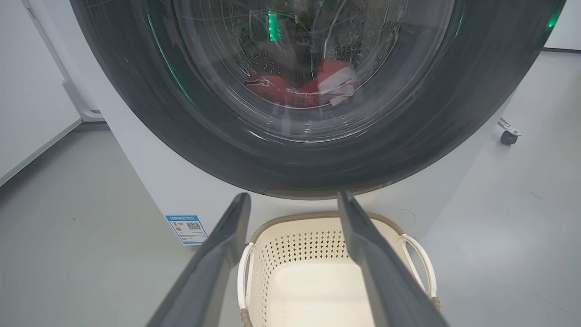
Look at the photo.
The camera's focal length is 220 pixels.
For this image, is the camera closer to the spot at pixel column 349, row 172 or not, when compared with the blue label near column 187, row 228? (Y/N)
Y

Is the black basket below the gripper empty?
The basket is cream, not black, and it looks empty.

What is the distance between the camera and the spot at pixel column 359, row 92?
Judging by eye, the spot at pixel column 359, row 92 is 34.0 centimetres from the camera.

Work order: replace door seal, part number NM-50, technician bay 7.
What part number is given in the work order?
NM-50

how far the blue label near column 187, row 228 from the spot at pixel column 359, row 92
Going straight from the blue label near column 187, row 228 to the spot at pixel column 359, row 92 covers 41.1 centimetres.

Let me know the depth of the point near column 281, row 91.
From where the picture was taken, the point near column 281, row 91 is about 36.2 centimetres away.

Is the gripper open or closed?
It is open.

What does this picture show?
A gripper is held over a cream basket on a grey floor, in front of a white washing machine with something red inside its drum.

